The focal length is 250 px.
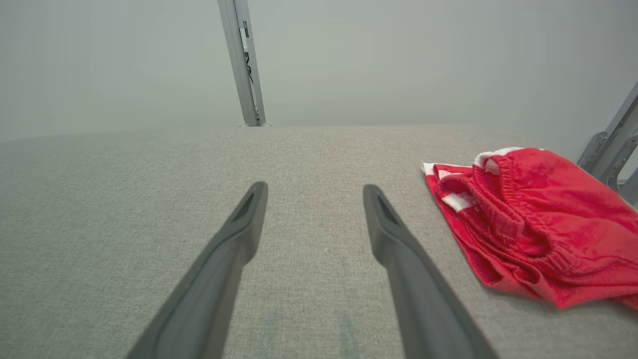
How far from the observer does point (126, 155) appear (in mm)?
342

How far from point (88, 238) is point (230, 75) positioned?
527 millimetres

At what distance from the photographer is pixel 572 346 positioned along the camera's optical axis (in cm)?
13.9

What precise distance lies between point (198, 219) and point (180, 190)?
2.24 inches

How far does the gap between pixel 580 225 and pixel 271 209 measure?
0.844ft

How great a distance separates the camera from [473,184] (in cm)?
21.2

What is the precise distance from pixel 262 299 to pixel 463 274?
148mm

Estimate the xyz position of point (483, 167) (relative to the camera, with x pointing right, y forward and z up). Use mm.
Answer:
(157, 227, 9)

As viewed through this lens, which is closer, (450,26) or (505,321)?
(505,321)

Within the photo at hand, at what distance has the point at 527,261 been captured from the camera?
0.161 meters

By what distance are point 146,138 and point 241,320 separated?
369 mm

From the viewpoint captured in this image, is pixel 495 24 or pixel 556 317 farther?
pixel 495 24

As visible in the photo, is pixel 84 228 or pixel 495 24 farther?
pixel 495 24

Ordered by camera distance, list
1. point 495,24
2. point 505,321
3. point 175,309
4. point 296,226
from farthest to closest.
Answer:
point 495,24 > point 296,226 > point 505,321 > point 175,309

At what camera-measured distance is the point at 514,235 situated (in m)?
0.171

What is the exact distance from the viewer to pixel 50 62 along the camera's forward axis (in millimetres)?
619

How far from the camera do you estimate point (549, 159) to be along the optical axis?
22.3 centimetres

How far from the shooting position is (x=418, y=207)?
0.235 metres

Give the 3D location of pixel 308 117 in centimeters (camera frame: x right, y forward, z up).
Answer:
(-2.4, 69.2, 16.9)

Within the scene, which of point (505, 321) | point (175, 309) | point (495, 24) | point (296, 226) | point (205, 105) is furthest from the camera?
point (205, 105)

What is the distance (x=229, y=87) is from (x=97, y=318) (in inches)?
23.63

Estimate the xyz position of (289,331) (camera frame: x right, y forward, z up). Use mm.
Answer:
(-18, 153, -98)

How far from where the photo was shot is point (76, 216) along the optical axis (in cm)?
23.7
